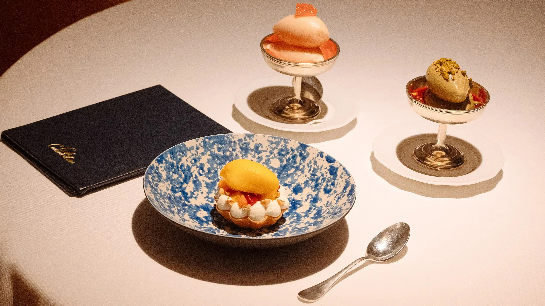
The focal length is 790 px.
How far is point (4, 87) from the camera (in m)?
1.091
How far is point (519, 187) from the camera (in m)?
0.934
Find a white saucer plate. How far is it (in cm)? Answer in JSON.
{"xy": [456, 131], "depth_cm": 104.2}
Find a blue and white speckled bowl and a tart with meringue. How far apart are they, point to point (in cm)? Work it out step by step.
Blue and white speckled bowl: at (281, 155), depth ≈ 92.5 cm
Tart with meringue: at (250, 195), depth ≈ 81.9 cm
Gap in the image plane ≈ 5.3 cm
Depth gap = 92.5 − 81.9 = 10.6 cm
Distance = √(gap in the image plane² + depth gap²) = √(5.3² + 10.6²) = 11.9 cm
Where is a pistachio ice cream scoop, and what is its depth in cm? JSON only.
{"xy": [448, 80], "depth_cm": 92.7}
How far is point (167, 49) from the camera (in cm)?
126.1
